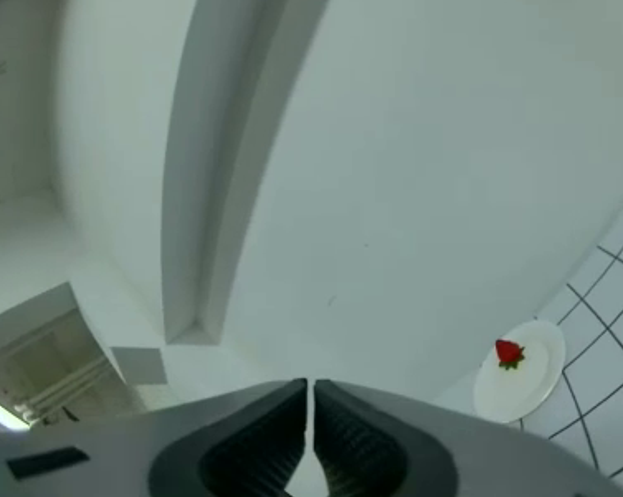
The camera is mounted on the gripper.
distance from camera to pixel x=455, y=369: 449 millimetres
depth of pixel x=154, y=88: 367 millimetres
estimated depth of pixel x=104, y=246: 804 millimetres
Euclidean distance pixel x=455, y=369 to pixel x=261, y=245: 514 millimetres
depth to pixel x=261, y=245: 591 millimetres
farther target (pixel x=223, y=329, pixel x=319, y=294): pixel x=223, y=329
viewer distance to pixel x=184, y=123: 395 millimetres
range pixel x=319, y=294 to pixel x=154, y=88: 542 millimetres
